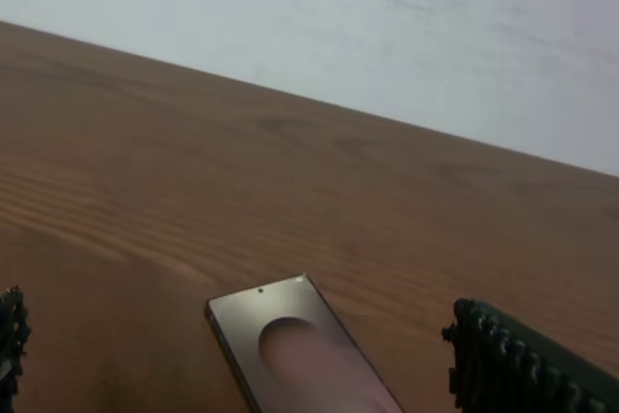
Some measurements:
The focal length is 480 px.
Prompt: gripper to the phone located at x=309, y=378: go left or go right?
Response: For the phone located at x=309, y=378, it's right.

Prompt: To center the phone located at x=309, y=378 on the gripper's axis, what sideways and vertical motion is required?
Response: It's 1.4 inches to the right and 6.5 inches down.

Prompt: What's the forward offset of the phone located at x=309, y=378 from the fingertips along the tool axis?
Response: Still 4.8 inches.

